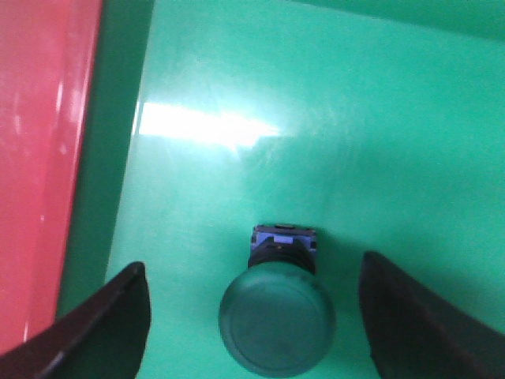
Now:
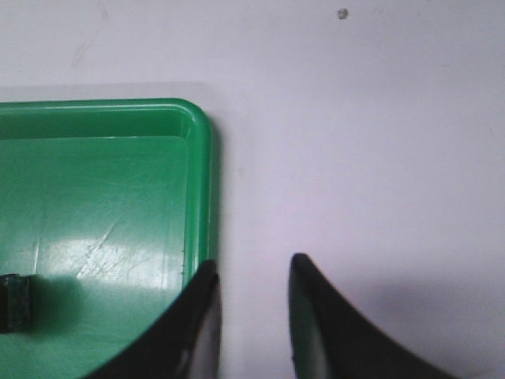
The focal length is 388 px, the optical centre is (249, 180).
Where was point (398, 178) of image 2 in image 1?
out of view
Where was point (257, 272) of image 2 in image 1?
out of view
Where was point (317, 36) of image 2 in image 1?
out of view
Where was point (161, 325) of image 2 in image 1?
on the gripper
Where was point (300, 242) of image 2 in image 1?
out of view
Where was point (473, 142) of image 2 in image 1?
out of view
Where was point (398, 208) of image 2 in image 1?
out of view
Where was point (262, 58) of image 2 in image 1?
out of view
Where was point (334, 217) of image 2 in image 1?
out of view
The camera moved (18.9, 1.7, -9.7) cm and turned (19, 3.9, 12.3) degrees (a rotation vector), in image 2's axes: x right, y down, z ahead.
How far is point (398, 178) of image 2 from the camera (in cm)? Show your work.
Match in image 1: out of view, so can't triangulate
Depth by eye ~ 28.9 cm
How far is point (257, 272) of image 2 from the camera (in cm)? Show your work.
Match in image 1: out of view, so can't triangulate
Depth by eye ~ 27.5 cm
